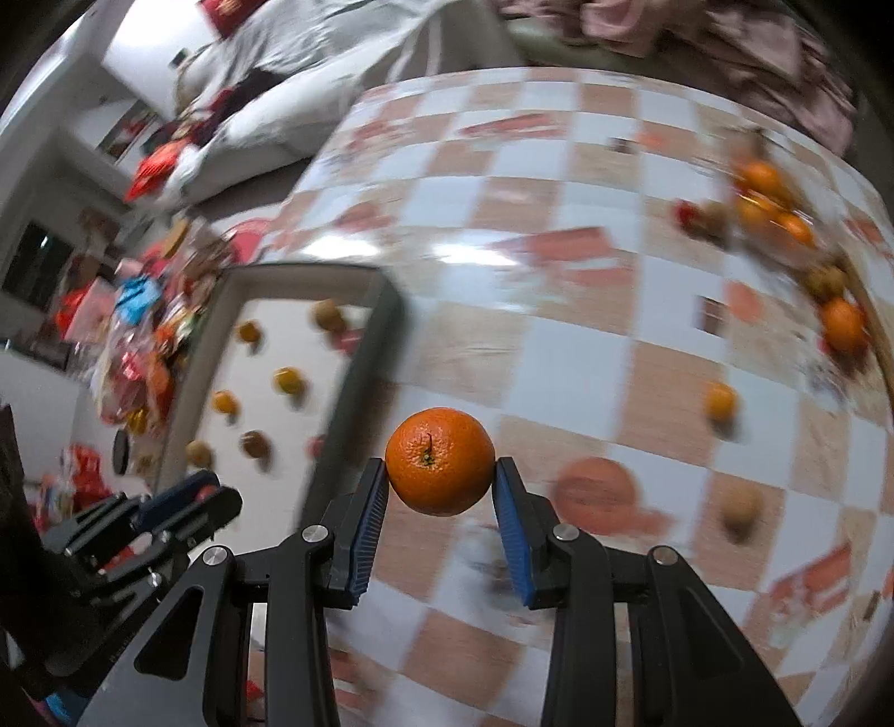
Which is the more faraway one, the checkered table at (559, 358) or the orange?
Farther: the checkered table
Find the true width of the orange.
I'd put it at 1.4 inches.
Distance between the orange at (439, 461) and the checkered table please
About 4.7 inches.
